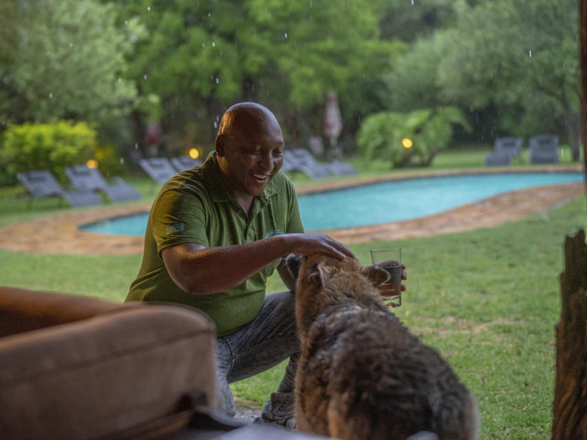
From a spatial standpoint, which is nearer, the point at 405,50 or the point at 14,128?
the point at 14,128

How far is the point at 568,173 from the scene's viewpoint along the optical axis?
17114 millimetres

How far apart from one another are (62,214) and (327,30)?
1632 cm

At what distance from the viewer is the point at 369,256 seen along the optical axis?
123 inches

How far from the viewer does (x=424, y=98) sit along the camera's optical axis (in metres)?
28.4

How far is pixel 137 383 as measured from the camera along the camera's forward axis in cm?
132

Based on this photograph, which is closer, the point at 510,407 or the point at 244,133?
the point at 244,133

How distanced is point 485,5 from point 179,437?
21.0 metres

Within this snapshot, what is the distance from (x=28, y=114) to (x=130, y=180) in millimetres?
7041

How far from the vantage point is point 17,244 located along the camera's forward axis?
968cm

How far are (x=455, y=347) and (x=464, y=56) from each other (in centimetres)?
1840

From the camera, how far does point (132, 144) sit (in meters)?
26.8

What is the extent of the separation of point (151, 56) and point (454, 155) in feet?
45.7

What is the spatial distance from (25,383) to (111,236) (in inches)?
366

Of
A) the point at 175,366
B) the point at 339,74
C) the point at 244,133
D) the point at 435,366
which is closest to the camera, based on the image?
the point at 175,366

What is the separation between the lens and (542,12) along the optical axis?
17.4m

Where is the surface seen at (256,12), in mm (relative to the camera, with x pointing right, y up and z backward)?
(-1411, 7908, -23840)

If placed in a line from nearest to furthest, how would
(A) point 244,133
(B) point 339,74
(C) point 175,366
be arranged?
(C) point 175,366 < (A) point 244,133 < (B) point 339,74

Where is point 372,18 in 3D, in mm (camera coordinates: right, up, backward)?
(3357, 8539, -26634)

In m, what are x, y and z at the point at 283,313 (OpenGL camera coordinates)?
(-0.04, -0.43, -2.85)

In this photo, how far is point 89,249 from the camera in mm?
9078

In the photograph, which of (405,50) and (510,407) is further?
(405,50)

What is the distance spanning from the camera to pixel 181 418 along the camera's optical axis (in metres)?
1.40
